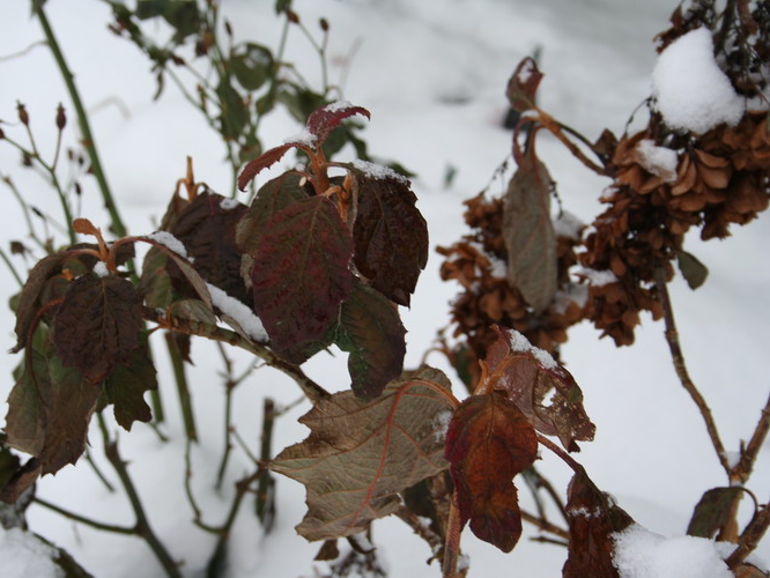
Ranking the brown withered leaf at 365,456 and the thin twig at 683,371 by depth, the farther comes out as the thin twig.
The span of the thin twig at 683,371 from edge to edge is 6 mm.
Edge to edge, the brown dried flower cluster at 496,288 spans 86 mm.
